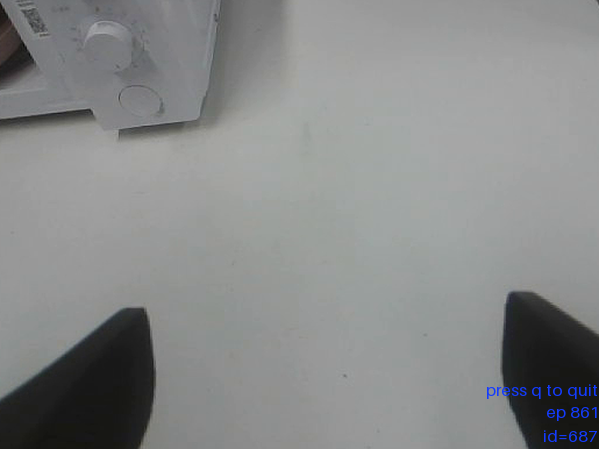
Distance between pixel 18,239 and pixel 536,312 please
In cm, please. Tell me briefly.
The Euclidean distance from pixel 18,239 to pixel 536,312 measures 47.9cm.
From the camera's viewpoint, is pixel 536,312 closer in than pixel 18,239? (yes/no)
yes
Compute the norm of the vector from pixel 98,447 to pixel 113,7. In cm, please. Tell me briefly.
The distance of pixel 98,447 from pixel 113,7 is about 41.6cm.
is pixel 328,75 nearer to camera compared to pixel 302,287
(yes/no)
no
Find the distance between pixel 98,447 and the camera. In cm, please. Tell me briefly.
In this image, the depth of pixel 98,447 is roughly 9.5cm.
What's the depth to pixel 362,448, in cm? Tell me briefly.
Pixel 362,448 has a depth from the camera of 35.2cm.
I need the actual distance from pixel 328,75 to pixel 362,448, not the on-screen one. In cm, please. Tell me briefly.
The Euclidean distance from pixel 328,75 to pixel 362,448 measures 36.2cm.
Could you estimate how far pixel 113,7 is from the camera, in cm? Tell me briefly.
Looking through the camera, pixel 113,7 is about 44.2cm away.
